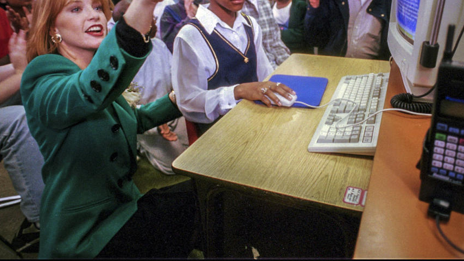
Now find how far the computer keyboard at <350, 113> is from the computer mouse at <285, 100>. around 0.25 metres
